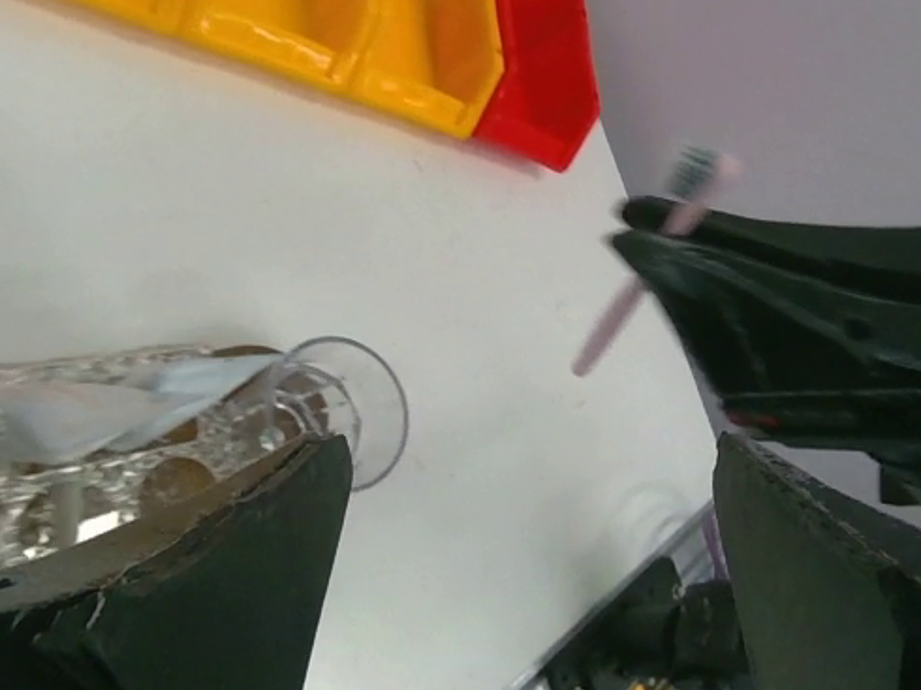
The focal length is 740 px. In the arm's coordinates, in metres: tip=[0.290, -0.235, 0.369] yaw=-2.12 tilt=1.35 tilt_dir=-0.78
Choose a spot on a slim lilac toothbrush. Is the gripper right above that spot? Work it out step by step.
Slim lilac toothbrush: at (702, 166)
Spot straight below the gripper: (60, 568)
Gap right in the image ≈ 0.053 m
Gap up in the image ≈ 0.088 m
Image right, in the arm's axes = (cos(yaw), sin(yaw)) = (cos(-2.12), sin(-2.12)) = (-0.522, -0.853)
Image up, in the arm's axes = (-sin(yaw), cos(yaw)) = (0.853, -0.522)
Move = gap right × image right + gap up × image up = 0.053 × (-0.522, -0.853) + 0.088 × (0.853, -0.522) = (0.047, -0.091) m
New position = tip + move = (0.290, -0.235) + (0.047, -0.091) = (0.337, -0.326) m
Distance to move = √(0.047² + (-0.091)²) = 0.102 m
Lined up (within 0.02 m)? 0.102 ≥ 0.02, so no
